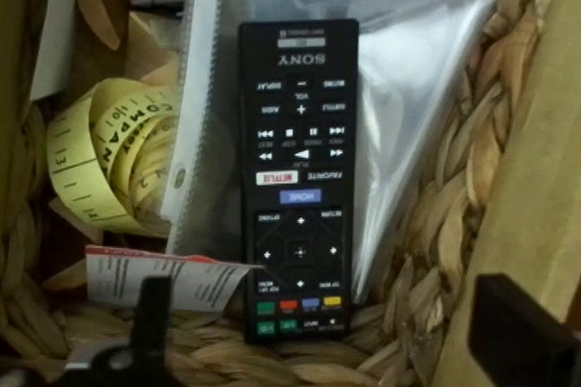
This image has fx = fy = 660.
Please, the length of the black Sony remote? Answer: 126mm
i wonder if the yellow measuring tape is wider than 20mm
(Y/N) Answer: Y
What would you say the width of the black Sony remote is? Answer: 43mm
